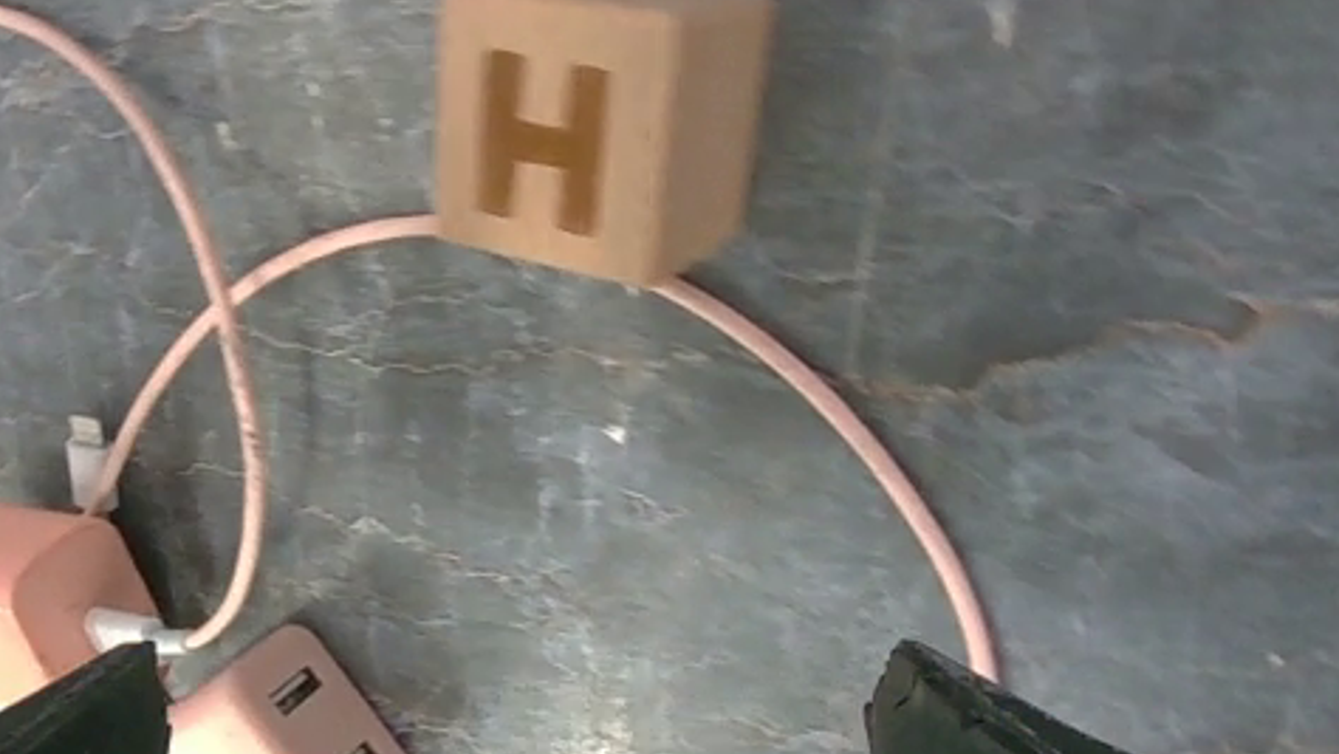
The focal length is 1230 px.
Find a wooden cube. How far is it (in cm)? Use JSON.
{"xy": [600, 66], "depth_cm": 13.0}
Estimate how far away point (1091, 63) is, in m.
0.13
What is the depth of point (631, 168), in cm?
13.3
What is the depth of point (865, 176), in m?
0.15
